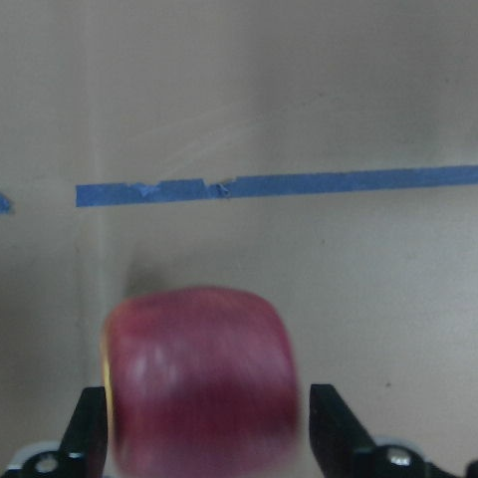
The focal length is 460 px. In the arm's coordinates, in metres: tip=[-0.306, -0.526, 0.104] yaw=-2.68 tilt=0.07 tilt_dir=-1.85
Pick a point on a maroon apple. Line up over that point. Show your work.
Maroon apple: pixel (200, 377)
Spot straight below the gripper: (201, 388)
Offset right in the picture ≈ 0.000 m
Offset up in the picture ≈ 0.004 m
Picture right, in the arm's axes = (cos(yaw), sin(yaw)) = (cos(-2.68), sin(-2.68)) = (-0.895, -0.445)
Picture up, in the arm's axes = (-sin(yaw), cos(yaw)) = (0.445, -0.895)
Move = offset right × picture right + offset up × picture up = 0.000 × (-0.895, -0.445) + 0.004 × (0.445, -0.895) = (0.002, -0.004) m
Target = tip + move = (-0.306, -0.526) + (0.002, -0.004) = (-0.304, -0.530) m
Distance to move = √(0.002² + (-0.004)²) = 0.004 m
Lined up before moving (within 0.02 m)? 0.004 < 0.02, so yes
